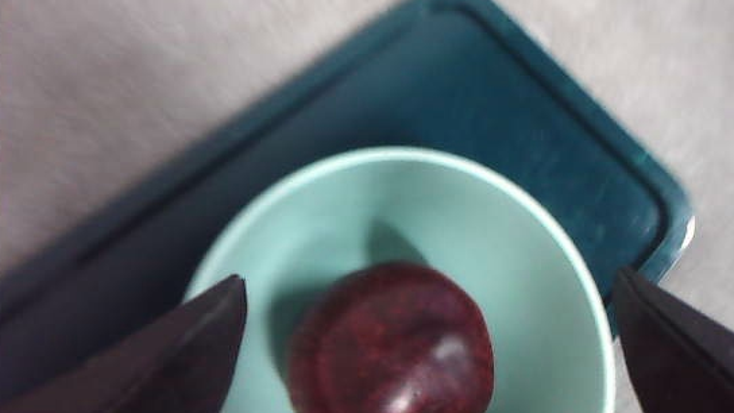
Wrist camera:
1. How far is the plum laterally from where the fingertips are in m? Number only. Count right as positive.
-0.012
2. How far should the fingers shift up or down, in the wrist frame, to be in line with the plum in m? Number only. Count up as positive.
-0.045
3. How much approach distance remains between the fingertips and the plum in m? Number only.
0.031
